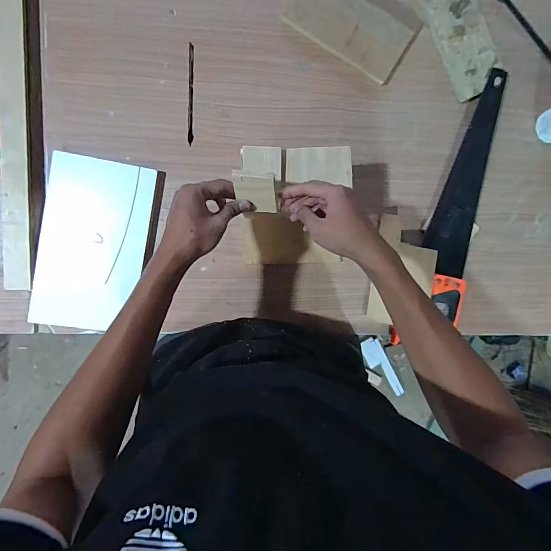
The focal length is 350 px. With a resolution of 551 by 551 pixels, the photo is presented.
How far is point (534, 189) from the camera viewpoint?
2.106ft

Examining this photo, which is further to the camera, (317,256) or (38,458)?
(317,256)

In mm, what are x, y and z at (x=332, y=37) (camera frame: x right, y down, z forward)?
(101, -417, 583)

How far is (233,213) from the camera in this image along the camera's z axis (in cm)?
45.0

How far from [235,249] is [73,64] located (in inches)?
16.04

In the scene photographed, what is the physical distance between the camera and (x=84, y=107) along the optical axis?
1.921 ft

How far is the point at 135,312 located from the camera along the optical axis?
0.373 metres

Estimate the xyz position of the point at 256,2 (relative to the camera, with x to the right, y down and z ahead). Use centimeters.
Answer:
(-3.1, -46.5, 56.8)

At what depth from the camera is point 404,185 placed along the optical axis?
632 mm

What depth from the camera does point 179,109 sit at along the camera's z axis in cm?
59.7

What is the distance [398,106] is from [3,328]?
790mm

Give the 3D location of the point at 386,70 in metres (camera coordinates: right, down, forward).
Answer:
(0.199, -0.367, 0.596)

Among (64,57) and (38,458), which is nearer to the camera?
(38,458)

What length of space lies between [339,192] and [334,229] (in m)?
0.044

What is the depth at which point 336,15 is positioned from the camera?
577 millimetres

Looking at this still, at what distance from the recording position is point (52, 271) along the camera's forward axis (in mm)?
602

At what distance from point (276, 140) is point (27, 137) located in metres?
0.414

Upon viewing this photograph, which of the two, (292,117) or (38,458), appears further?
(292,117)

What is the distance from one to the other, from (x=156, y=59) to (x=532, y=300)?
834 mm

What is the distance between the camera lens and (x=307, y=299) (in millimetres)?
653

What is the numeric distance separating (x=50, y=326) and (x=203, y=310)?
264 mm
